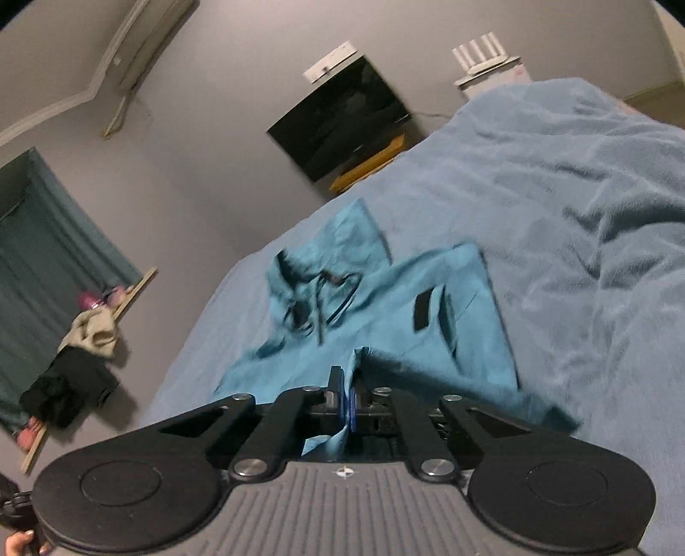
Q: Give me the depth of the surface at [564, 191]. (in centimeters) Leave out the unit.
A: 37.2
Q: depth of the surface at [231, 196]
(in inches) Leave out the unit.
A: 90.9
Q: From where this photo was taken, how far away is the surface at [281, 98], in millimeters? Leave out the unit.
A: 1734
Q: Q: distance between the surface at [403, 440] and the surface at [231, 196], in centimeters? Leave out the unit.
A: 255.3
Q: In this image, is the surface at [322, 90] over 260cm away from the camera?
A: no
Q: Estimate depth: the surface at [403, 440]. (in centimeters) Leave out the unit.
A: 6.7
